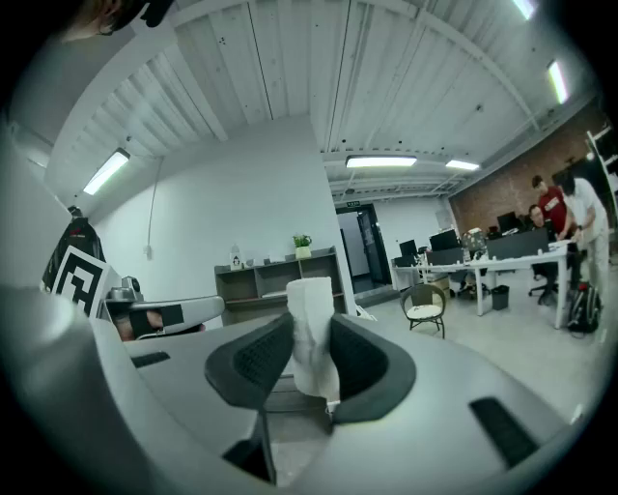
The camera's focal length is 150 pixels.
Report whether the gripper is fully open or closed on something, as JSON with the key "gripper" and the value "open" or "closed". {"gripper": "closed"}
How far is the wicker chair located at (425, 310) from me, looking through this camera? 1.36 m
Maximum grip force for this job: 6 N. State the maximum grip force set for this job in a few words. 6 N
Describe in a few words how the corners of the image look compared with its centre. Dark, with heavy vignetting
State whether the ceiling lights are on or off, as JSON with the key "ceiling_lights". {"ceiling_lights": "on"}
